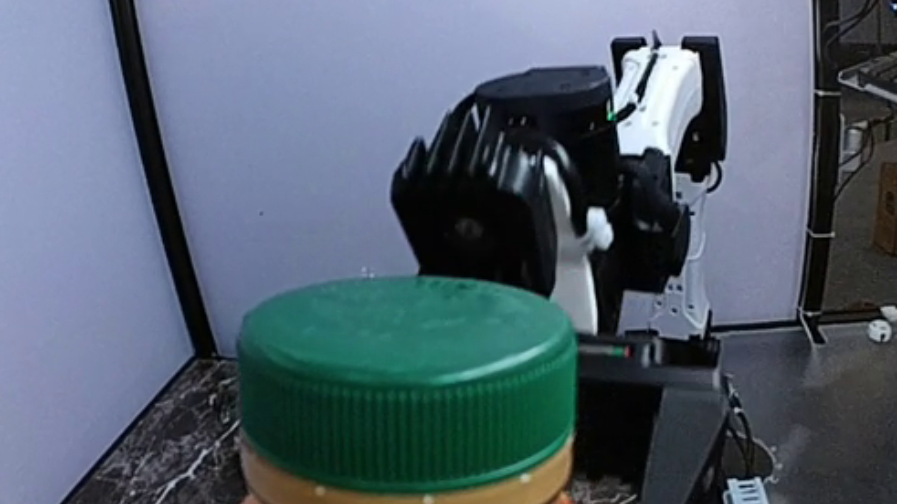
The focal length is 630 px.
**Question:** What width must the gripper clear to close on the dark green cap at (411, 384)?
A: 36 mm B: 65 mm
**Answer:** A

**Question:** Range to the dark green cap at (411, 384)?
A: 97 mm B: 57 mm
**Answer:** B

